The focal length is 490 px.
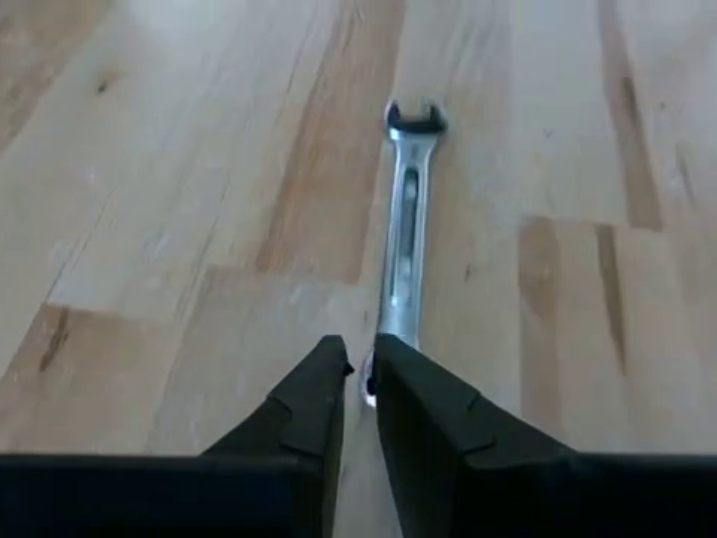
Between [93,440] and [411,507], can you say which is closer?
[411,507]

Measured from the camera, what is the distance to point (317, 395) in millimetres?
74

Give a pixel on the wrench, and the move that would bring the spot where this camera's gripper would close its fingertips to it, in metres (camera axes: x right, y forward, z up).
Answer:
[404, 238], offset (0.012, 0.034, 0.029)

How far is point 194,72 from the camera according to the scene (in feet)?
0.60

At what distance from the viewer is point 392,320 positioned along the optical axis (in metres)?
0.13

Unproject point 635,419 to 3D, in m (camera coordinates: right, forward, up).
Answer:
(0.065, 0.119, -0.036)

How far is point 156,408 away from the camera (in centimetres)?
11.5

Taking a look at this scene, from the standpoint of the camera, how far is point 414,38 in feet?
0.65

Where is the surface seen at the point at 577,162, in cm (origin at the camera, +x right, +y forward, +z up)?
(7.1, 16.4, 3.5)

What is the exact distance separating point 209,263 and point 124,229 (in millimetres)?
31

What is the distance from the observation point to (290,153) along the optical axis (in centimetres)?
16.2

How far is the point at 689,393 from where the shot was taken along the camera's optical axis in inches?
4.84

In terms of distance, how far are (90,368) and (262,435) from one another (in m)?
0.08

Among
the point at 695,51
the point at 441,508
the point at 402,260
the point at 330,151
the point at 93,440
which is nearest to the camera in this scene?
the point at 441,508

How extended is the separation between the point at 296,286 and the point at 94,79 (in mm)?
125

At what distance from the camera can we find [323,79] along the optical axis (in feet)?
0.60

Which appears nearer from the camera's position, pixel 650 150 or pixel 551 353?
pixel 551 353

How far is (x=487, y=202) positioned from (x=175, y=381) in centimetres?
10.5
